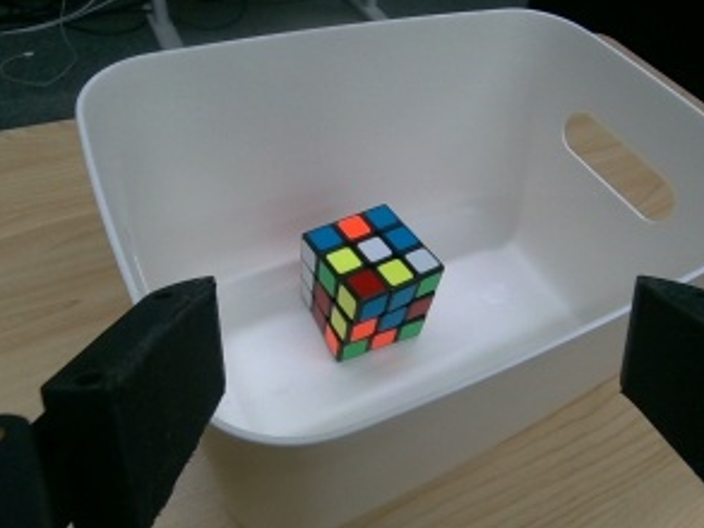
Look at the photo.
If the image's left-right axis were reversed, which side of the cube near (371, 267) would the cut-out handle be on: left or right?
left
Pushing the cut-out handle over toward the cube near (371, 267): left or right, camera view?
left
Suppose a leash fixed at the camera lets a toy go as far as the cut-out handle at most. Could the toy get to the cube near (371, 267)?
yes
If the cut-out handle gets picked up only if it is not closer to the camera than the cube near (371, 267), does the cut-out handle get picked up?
yes
